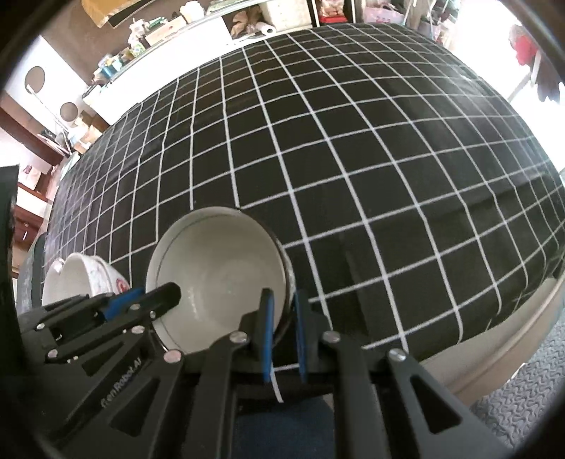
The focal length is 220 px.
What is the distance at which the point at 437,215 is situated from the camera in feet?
0.489

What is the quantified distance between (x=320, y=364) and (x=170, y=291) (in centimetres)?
12.1

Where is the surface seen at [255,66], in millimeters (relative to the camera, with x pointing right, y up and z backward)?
(-47, 285, -270)

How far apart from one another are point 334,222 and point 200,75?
0.393 metres

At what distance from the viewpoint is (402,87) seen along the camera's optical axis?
197 millimetres

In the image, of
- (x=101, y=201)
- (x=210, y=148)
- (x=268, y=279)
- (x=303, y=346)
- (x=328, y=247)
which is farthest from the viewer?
(x=101, y=201)

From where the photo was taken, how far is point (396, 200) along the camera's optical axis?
0.161 meters

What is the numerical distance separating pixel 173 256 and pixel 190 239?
0.019m

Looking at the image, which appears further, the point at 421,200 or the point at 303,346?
the point at 421,200

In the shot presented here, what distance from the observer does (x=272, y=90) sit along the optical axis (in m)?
0.237

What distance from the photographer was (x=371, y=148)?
0.180 metres

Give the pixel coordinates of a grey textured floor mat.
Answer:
(522,399)

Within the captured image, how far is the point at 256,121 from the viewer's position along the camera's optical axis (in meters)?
0.222

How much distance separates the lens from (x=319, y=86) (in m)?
0.222

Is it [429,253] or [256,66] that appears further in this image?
[256,66]

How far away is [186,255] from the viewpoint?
0.148 m

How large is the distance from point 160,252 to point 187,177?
0.378 feet

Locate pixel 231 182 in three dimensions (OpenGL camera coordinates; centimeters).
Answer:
(-5.1, 5.6, -20.2)
